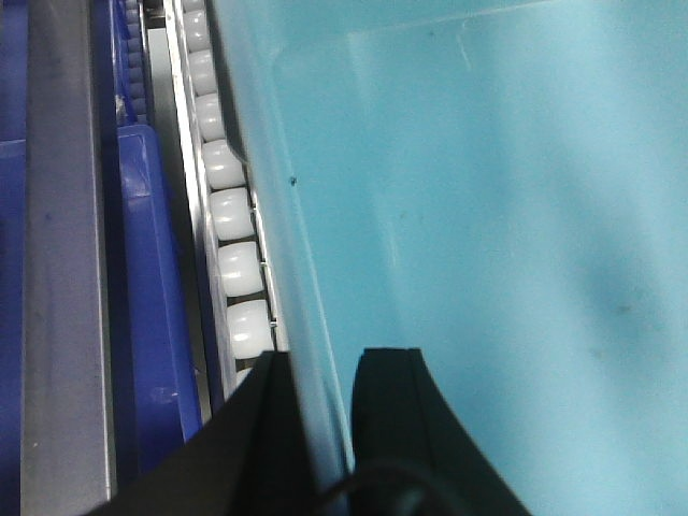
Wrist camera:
Operator: camera to point (542, 168) distance pls
Tell me briefly.
Robot: The range from the camera to point (542, 168) is 20.5 cm.
Operator: Please compute the straight-line distance between point (544, 387) and point (350, 479). Tell me briefly.
Robot: The straight-line distance between point (544, 387) and point (350, 479) is 14.7 cm.
Operator: Give me the range from the camera to point (384, 417). Tell me briefly.
Robot: Point (384, 417) has a depth from the camera of 8.4 cm.
Operator: Quick one: depth of point (544, 387)? Tell me briefly.
Robot: Seen from the camera, point (544, 387) lies at a depth of 19.9 cm.
Operator: Please tell me the depth of point (338, 59) as seen from the camera. Tell me briefly.
Robot: Point (338, 59) has a depth from the camera of 21.9 cm.
